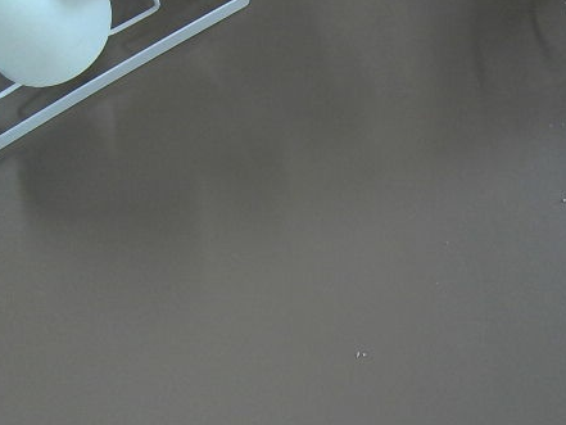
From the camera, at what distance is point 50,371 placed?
1.328ft

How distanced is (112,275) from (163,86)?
133 millimetres

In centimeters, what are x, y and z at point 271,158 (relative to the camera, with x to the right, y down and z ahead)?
(-0.8, -3.7, 41.2)

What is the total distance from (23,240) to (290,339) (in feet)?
0.629

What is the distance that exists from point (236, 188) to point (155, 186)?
55 millimetres

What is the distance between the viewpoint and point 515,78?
1.331 feet

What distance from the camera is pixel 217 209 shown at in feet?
1.345

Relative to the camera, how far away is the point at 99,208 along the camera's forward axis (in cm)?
41.6

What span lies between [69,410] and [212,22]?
0.912 feet

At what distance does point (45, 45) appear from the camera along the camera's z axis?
31.6 cm

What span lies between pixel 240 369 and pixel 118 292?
0.317 ft

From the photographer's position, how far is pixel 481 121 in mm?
404

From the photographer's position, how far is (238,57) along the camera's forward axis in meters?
0.422

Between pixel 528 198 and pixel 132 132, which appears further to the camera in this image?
pixel 132 132

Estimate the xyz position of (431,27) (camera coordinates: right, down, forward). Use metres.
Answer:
(0.103, -0.128, 0.415)

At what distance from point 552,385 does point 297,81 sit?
0.268 meters

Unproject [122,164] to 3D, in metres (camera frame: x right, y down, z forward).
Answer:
(-0.108, -0.032, 0.419)

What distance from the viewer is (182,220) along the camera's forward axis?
1.348ft

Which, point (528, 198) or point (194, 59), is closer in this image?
point (528, 198)

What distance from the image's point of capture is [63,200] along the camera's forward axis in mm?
419
